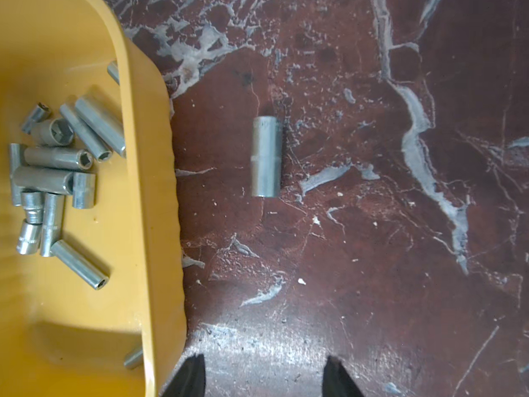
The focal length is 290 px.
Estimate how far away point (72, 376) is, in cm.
22.2
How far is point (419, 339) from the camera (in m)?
0.183
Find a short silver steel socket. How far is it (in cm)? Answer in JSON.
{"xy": [64, 252], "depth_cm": 21.6}
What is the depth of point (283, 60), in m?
0.187
